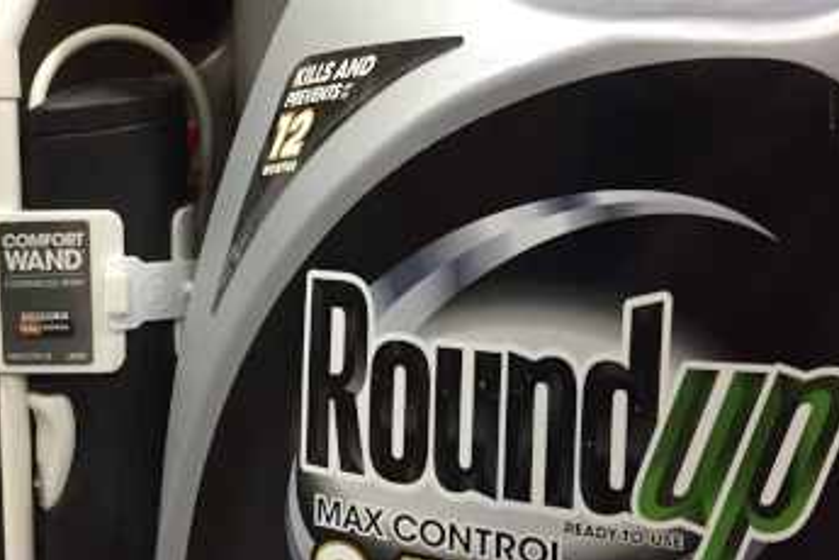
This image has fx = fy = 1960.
Question: how long the product label at (319,122) is, in metres? Number only.
Answer: 0.089

Question: What's the overall length of the white plastic clip at (151,281), in metres? Number only.
Answer: 0.039

Question: How far is it from the white plastic clip at (151,281) over to the product label at (319,122), in metres? Number only.
Answer: 0.081

Question: Find the depth of the product label at (319,122). Give it in metres. Number only.
Answer: 0.497

